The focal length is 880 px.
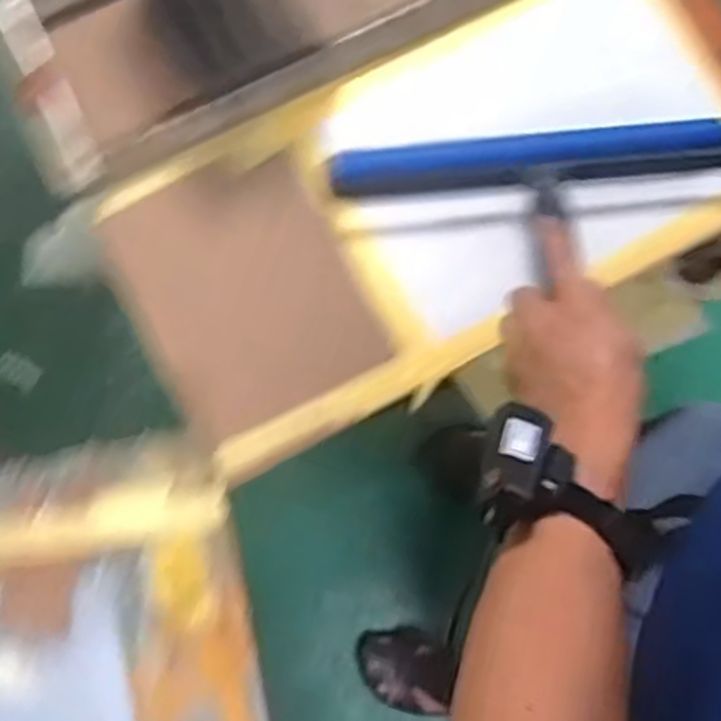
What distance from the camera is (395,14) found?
675mm

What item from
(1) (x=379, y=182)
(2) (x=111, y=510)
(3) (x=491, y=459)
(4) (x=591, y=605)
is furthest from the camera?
(1) (x=379, y=182)

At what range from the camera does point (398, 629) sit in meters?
1.388

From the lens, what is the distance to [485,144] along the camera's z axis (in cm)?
65.7

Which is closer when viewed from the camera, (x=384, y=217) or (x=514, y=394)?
(x=514, y=394)

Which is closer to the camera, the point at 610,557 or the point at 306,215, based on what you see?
the point at 610,557

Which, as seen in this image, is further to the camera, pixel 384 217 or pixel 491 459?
pixel 384 217

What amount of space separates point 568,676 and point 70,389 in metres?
1.196

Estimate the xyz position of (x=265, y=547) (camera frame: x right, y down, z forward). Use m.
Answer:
(-0.147, 0.284, 1.367)

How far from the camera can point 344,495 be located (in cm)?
136.6

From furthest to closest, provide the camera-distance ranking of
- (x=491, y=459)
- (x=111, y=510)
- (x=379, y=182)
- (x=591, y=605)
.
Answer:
1. (x=379, y=182)
2. (x=111, y=510)
3. (x=491, y=459)
4. (x=591, y=605)

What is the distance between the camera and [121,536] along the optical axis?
54.0 centimetres

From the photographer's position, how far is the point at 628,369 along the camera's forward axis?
52.4 cm

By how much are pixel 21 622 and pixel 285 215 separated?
35.1 centimetres

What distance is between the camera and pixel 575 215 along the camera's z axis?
0.679 m

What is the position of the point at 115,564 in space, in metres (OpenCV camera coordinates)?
(-0.150, 0.124, 0.543)

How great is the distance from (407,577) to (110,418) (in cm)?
54.7

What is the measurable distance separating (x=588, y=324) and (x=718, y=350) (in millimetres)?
1428

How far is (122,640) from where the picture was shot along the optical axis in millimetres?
541

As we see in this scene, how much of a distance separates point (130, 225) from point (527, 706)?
0.456 m

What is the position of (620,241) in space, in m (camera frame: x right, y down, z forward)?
(0.204, -0.095, 0.697)

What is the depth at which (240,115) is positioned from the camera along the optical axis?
674 millimetres

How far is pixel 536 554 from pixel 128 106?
0.474 m
